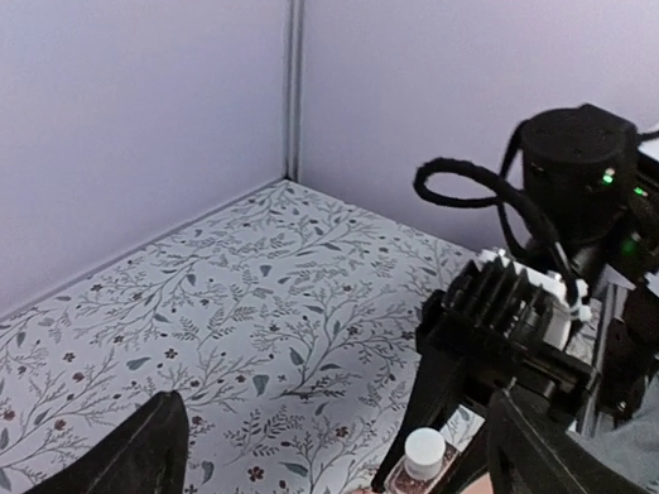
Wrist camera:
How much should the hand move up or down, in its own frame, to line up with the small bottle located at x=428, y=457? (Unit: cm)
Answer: down by 6.7 cm
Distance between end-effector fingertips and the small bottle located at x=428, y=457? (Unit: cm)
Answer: roughly 8.1 cm
